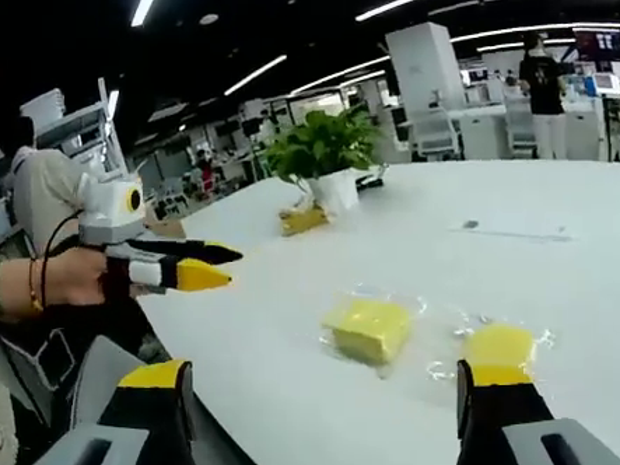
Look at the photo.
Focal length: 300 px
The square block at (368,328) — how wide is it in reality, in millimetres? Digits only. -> 90
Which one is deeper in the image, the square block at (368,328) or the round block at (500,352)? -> square block
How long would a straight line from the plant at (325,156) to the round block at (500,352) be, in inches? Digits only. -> 27.6
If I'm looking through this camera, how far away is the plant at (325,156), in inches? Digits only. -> 32.7
